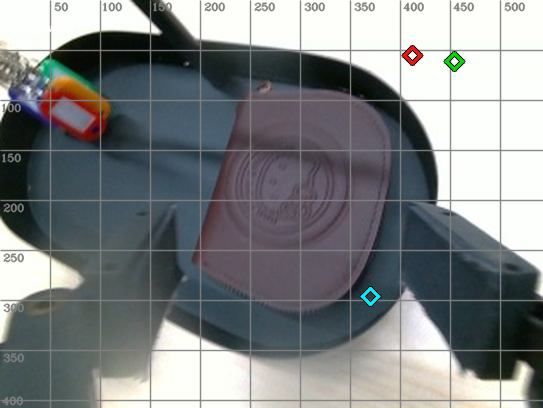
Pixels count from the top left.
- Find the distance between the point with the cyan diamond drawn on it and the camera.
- 0.181 m
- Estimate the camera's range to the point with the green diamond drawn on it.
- 0.199 m
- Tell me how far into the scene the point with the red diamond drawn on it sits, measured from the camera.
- 0.207 m
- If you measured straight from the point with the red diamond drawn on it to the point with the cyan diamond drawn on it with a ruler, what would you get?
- 0.134 m
